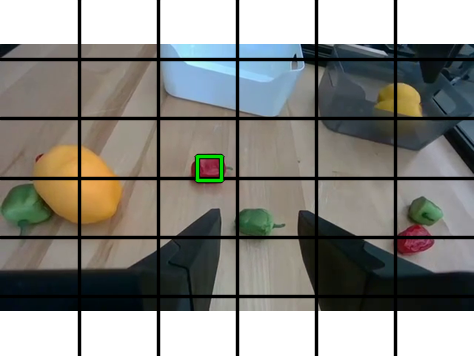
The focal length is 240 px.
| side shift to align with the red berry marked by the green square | 4.2 cm left |
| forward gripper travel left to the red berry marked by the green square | 15.0 cm |
